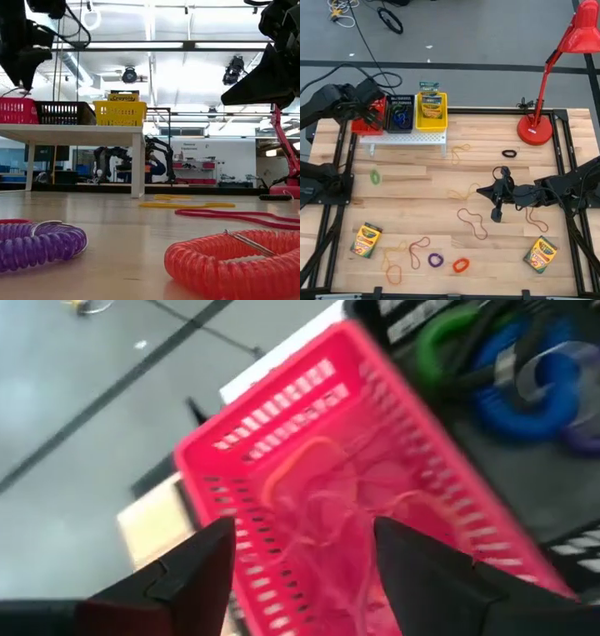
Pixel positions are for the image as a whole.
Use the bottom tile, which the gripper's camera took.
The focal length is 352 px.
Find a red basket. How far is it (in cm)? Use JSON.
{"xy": [360, 535], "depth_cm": 19.9}
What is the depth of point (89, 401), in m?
1.768
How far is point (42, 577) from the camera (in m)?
1.672
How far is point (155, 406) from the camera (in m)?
1.582
